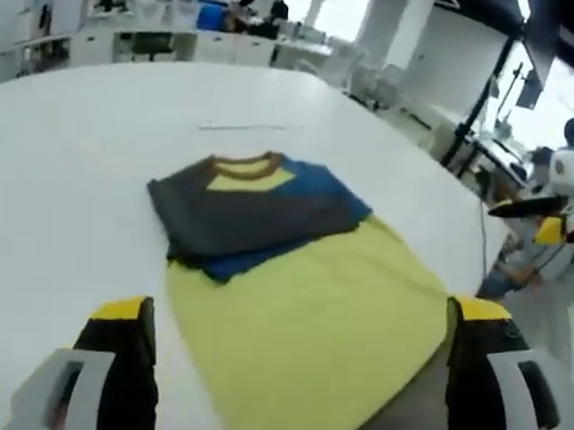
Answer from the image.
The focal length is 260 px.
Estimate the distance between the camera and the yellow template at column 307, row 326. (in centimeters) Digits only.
26.9
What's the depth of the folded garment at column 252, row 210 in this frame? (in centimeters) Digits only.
37.4
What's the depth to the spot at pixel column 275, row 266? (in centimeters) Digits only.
31.8
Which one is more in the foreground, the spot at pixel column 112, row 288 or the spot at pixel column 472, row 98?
spot at pixel column 112, row 288
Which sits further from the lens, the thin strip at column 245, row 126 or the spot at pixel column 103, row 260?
thin strip at column 245, row 126
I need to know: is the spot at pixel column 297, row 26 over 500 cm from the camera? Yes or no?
no
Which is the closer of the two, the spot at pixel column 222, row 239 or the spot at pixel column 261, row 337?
spot at pixel column 261, row 337
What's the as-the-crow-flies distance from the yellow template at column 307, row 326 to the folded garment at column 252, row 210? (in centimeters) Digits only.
18.3
